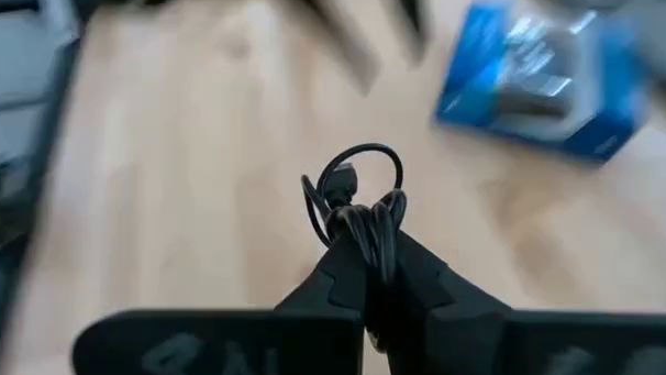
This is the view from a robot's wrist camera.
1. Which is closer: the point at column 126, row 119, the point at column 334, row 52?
the point at column 126, row 119
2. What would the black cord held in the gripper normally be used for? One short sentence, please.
A cord like this is normally used to connect electronic devices for power or data.
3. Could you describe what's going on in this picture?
A black gripper is holding a bundled black cable above a light wooden surface. A blurry blue package lies at the upper right, with some dark shapes along the top and left edges.
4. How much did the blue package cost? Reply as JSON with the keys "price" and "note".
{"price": null, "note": "The photo doesn't show what it cost, so I can't tell."}
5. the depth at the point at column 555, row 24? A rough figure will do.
0.44 meters
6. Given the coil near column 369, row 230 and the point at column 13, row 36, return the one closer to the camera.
the coil near column 369, row 230
